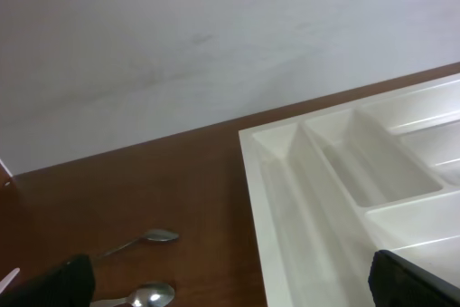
Tell me the horizontal and vertical moves to align the end effector with the spoon seen at 152,297.

79 mm to the left; 167 mm down

the white container seen at 384,172 less than 200 mm from the end effector fingertips

nope

how much further forward from the gripper tips to the spoon seen at 152,297

~125 mm

